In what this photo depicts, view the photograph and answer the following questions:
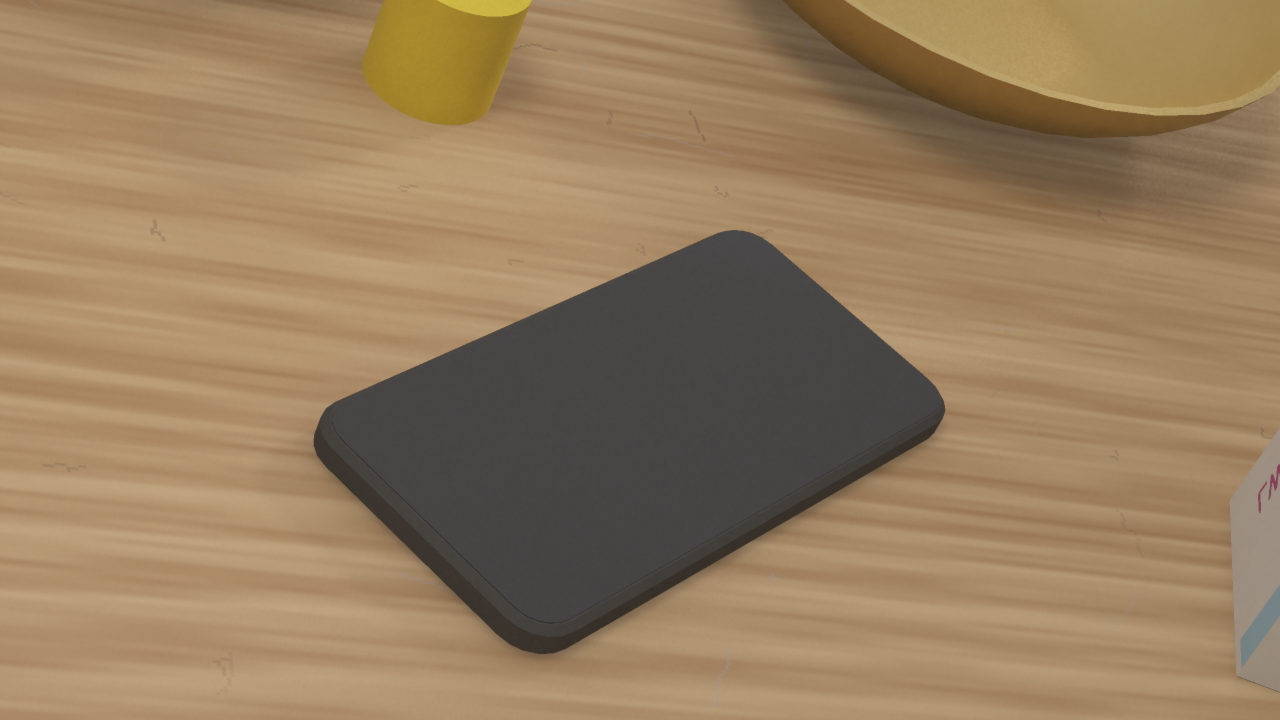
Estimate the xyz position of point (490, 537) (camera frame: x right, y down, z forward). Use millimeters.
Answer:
(-29, 34, 531)

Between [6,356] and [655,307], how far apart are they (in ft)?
0.475

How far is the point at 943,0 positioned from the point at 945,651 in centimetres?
25.0

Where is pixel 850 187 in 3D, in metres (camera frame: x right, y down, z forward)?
(0.052, -0.043, 0.680)

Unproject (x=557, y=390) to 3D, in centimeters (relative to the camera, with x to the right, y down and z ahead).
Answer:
(-1.7, 0.6, 57.1)

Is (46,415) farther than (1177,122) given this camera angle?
No

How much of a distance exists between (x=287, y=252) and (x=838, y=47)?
0.181m

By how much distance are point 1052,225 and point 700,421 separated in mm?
159

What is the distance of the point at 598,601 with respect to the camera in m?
0.529

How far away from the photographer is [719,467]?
1.872 feet

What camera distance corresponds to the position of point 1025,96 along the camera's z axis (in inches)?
26.45

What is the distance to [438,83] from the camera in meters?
0.632

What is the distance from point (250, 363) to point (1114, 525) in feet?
0.650

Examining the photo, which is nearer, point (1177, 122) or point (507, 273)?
point (507, 273)

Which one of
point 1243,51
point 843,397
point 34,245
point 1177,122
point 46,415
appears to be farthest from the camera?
point 1243,51

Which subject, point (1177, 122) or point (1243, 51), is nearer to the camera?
point (1177, 122)

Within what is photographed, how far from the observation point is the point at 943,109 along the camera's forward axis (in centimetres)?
72.3

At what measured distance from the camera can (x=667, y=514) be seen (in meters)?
0.554

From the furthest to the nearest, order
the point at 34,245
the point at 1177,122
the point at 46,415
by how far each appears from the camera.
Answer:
the point at 1177,122 > the point at 34,245 > the point at 46,415

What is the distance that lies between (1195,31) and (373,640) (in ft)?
1.175

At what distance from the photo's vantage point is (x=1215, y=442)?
654 mm

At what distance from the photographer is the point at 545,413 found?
56.4 centimetres

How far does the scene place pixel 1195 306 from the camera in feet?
2.281
